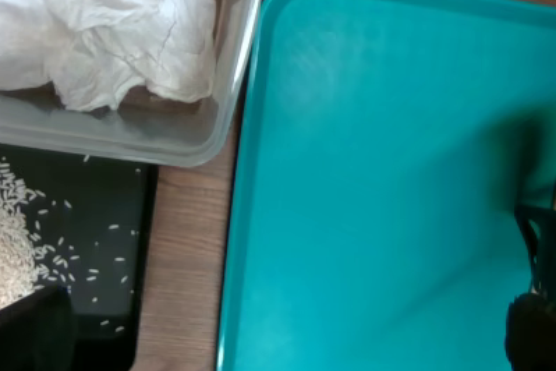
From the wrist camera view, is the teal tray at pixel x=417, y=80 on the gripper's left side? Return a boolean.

false

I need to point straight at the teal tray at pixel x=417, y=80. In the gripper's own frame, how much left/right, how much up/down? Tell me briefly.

You'd move 97 millimetres right and 33 millimetres down.

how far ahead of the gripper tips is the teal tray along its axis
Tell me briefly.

That'd be 269 millimetres.

